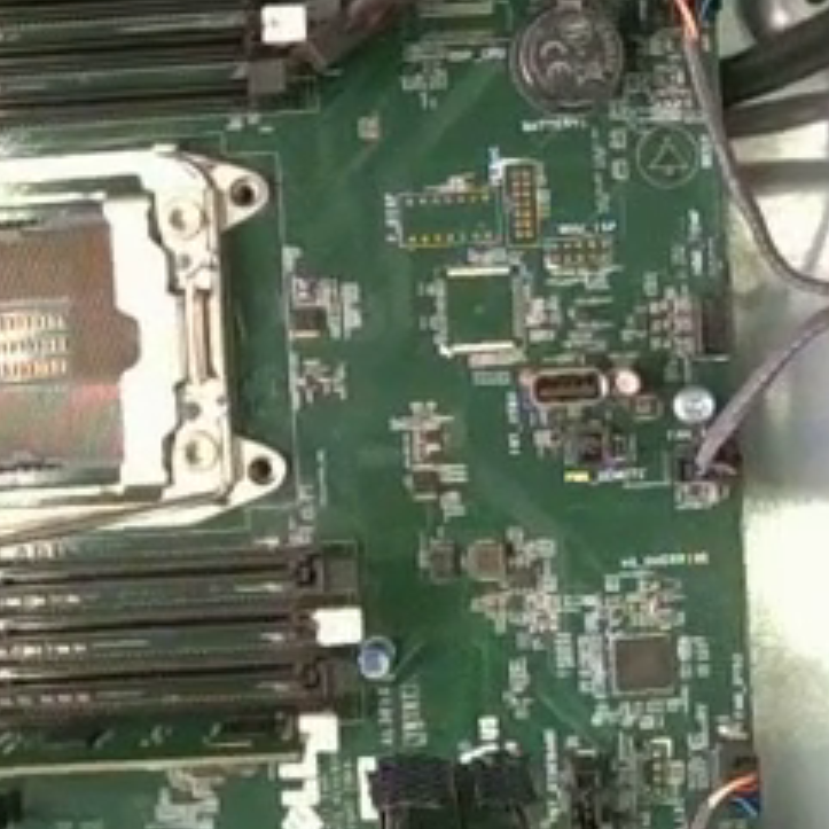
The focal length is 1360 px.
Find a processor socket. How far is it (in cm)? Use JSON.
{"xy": [12, 318], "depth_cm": 27.4}
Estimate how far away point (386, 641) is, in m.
0.27
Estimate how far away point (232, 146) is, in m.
0.27
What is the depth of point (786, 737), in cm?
29.4
